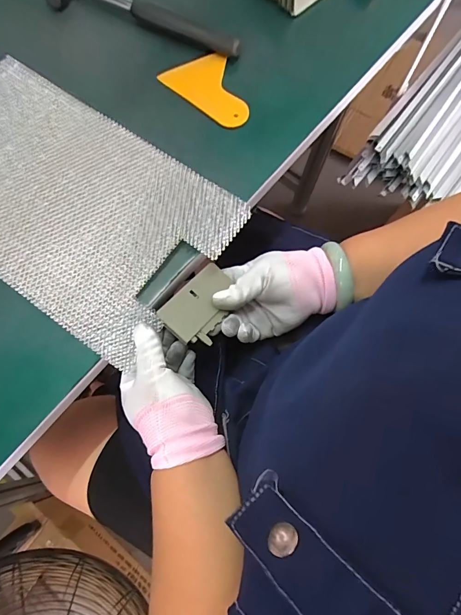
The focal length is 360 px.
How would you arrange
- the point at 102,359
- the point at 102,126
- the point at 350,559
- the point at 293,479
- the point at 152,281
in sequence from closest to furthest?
the point at 350,559 < the point at 293,479 < the point at 102,359 < the point at 152,281 < the point at 102,126

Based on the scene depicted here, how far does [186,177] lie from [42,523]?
0.826 m

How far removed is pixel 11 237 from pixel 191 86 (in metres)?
0.253

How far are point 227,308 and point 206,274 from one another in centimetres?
4.2

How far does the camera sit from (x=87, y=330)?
0.336 meters

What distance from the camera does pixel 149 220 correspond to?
1.216ft

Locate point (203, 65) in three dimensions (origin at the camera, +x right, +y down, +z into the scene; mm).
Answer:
(-35, -260, 446)

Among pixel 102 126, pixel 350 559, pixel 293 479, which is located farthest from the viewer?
pixel 102 126

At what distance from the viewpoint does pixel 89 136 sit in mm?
402

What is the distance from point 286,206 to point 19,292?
3.194 feet

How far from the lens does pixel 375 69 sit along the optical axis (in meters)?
0.468

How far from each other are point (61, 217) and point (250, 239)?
234mm

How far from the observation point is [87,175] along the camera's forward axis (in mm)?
391

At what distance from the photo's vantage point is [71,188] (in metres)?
0.387

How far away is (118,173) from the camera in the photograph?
15.30 inches

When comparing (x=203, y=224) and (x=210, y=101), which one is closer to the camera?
(x=203, y=224)

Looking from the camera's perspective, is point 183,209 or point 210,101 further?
point 210,101

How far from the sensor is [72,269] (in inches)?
13.99

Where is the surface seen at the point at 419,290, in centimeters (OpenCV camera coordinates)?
(10.1, -0.6, 21.0)

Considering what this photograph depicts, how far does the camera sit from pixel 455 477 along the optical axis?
0.443 ft

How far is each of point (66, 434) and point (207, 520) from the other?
28.4 centimetres

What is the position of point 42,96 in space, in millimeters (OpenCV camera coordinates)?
(-205, -220, 415)

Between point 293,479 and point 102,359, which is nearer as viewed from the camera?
point 293,479
